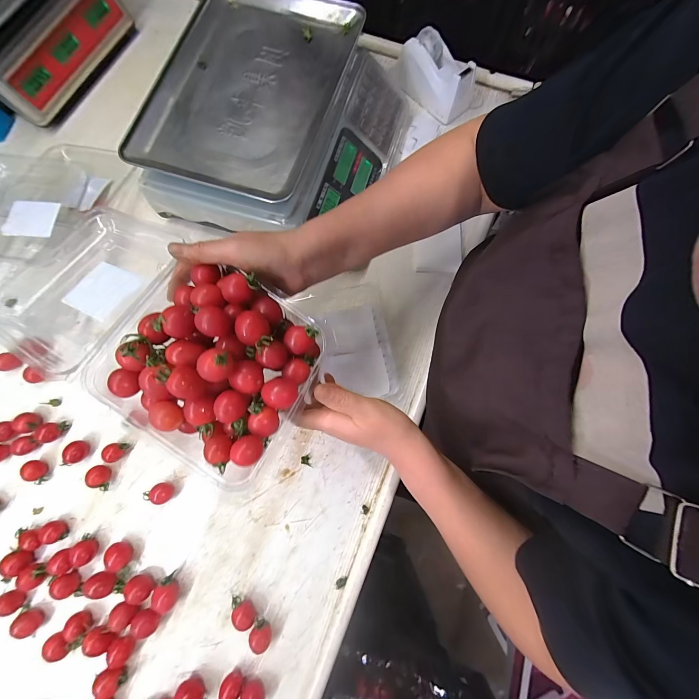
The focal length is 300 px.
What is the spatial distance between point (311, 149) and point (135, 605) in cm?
64.7

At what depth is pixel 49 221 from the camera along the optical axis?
0.452m

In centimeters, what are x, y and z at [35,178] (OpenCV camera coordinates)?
(-49.7, -27.0, 47.5)

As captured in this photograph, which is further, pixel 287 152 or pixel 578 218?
pixel 287 152

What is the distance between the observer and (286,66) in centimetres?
42.7

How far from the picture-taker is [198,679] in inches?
14.85

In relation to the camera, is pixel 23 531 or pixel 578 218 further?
pixel 23 531

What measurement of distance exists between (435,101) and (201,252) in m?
0.522

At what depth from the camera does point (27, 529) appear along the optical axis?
419 mm

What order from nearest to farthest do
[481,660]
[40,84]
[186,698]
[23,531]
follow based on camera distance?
[186,698]
[23,531]
[40,84]
[481,660]

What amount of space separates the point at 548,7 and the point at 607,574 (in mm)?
761

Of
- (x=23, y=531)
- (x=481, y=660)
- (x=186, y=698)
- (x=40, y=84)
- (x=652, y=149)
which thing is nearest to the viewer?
(x=652, y=149)

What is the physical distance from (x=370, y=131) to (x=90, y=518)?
704 mm

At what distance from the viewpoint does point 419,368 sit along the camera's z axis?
461 mm

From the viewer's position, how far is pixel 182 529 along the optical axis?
1.448ft

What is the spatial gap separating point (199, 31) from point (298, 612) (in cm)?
81.9

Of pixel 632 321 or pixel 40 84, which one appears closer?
pixel 632 321

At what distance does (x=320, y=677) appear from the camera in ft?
1.196

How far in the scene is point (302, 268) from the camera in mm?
300

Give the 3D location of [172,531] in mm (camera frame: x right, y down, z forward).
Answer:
(-257, 265, 437)

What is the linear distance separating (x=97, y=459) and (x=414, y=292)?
0.538 metres

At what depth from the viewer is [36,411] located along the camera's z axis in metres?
0.444

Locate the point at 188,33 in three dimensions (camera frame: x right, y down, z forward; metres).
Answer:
(-0.235, -0.460, 0.437)
